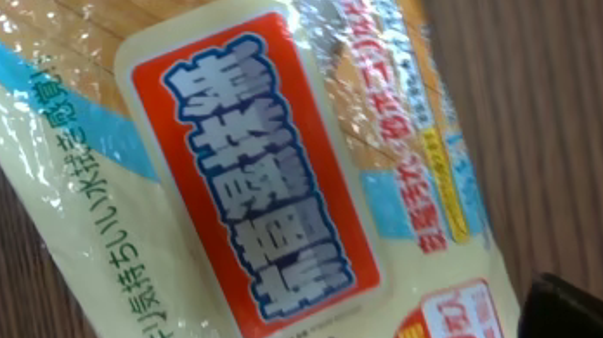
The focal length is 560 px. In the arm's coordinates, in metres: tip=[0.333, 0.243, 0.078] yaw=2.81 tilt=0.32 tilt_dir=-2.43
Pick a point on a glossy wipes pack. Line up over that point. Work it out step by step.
Glossy wipes pack: pixel (219, 151)
Going straight down, the gripper lands at: (215, 195)
Error right in the image ~ 0.001 m
Error up in the image ~ 0.012 m
Image right, in the arm's axes = (cos(yaw), sin(yaw)) = (cos(2.81), sin(2.81)) = (-0.946, 0.326)
Image up, in the arm's axes = (-sin(yaw), cos(yaw)) = (-0.326, -0.946)
Move = error right * image right + error up * image up = 0.001 * (-0.946, 0.326) + 0.012 * (-0.326, -0.946) = (-0.005, -0.011) m
Goal = tip + move = (0.333, 0.243) + (-0.005, -0.011) = (0.328, 0.232) m
Length of the move = sqrt((-0.005)**2 + (-0.011)**2) = 0.012 m
Lined up to begin with (within 0.02 m)? 0.012 < 0.02, so yes
